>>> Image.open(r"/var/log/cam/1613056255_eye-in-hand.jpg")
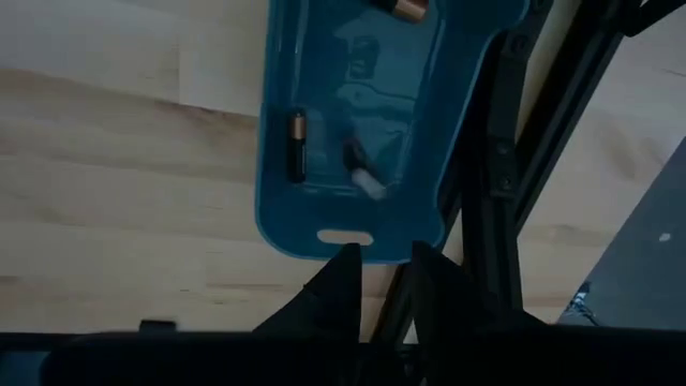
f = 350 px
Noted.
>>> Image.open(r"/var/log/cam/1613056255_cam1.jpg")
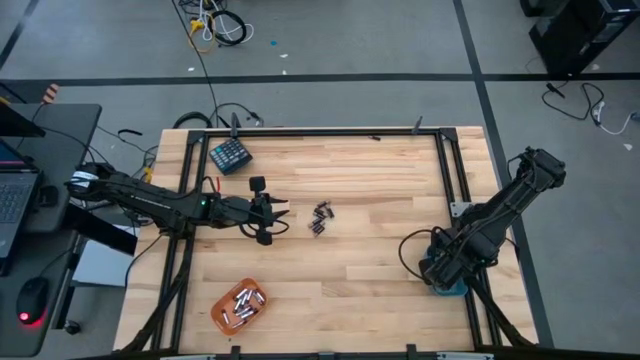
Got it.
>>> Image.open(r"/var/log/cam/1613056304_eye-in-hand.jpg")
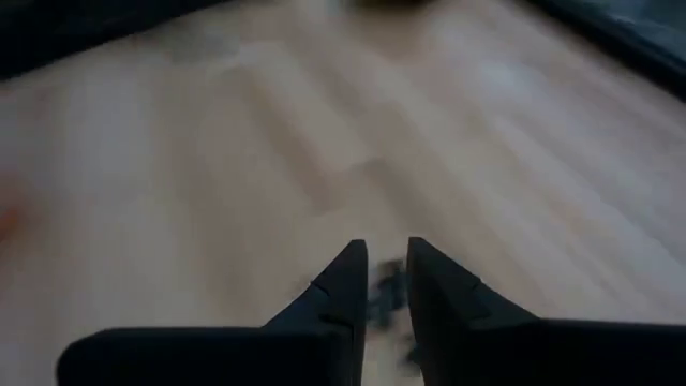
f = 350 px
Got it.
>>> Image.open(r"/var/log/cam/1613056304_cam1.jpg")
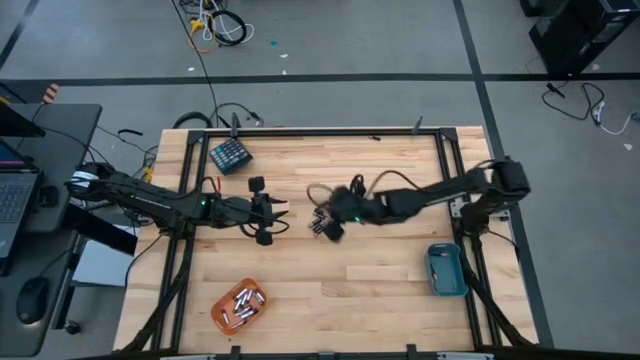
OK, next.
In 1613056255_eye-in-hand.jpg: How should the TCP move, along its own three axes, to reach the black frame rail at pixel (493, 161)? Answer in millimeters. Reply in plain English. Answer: 65 millimeters right, 9 millimeters up and 79 millimeters forward in the gripper frame.
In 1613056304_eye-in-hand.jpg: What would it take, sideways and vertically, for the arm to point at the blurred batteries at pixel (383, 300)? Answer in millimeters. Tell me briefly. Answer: Translate 13 millimeters right and 87 millimeters down.
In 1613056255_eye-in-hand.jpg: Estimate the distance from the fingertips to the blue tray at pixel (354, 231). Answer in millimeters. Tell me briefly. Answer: roughly 101 millimeters
